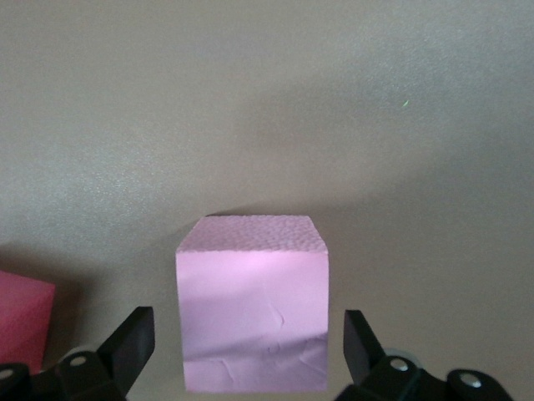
- the red block @ (21, 321) alignment move from the gripper axis: 11.6cm left and 0.3cm up
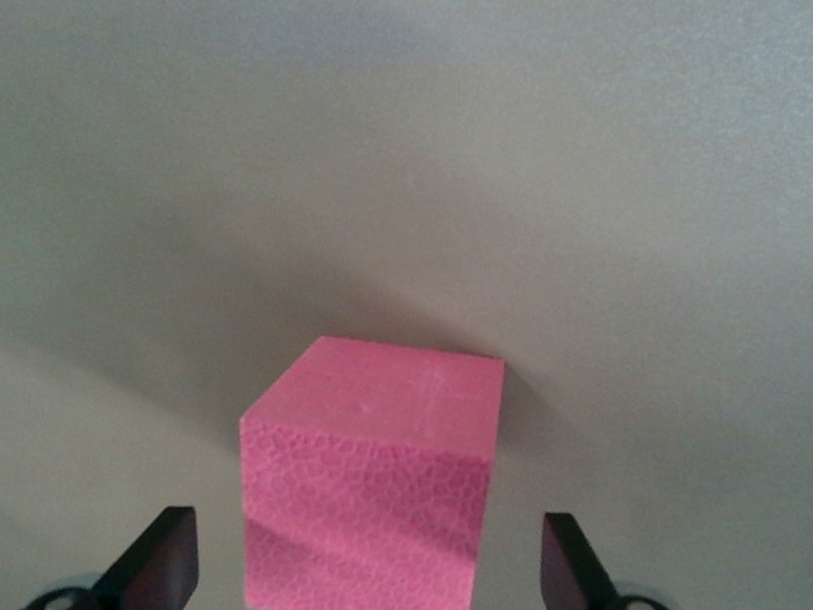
- the red block @ (371, 503) alignment move from the gripper axis: 0.2cm right and 2.3cm up
